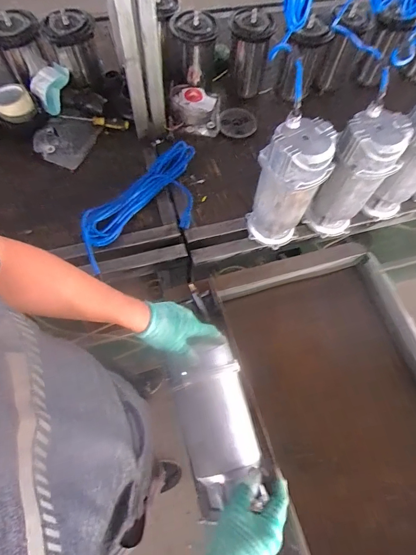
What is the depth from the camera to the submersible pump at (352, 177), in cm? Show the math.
Opposite edges: (381, 105), (322, 235)
Physical size parallel to the image plane ≈ 33.7 cm
Size in the image = √((381 - 322)² + (235 - 105)²) = 143 px
Focal length ≈ 330 px
Depth = focal length × physical size / size in the image = 330 × 33.7 / 143 = 77.8 cm
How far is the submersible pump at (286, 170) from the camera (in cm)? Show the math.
Opposite edges: (322, 119), (250, 238)
Physical size parallel to the image plane ≈ 31.7 cm
Size in the image = √((322 - 250)² + (238 - 119)²) = 139 px
Depth = focal length × physical size / size in the image = 330 × 31.7 / 139 = 75.3 cm
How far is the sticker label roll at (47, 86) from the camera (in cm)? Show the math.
Opposite edges: (59, 64), (46, 112)
Physical size parallel to the image plane ≈ 14.6 cm
Size in the image = √((59 - 46)² + (112 - 64)²) = 50 px
Depth = focal length × physical size / size in the image = 330 × 14.6 / 50 = 96.4 cm
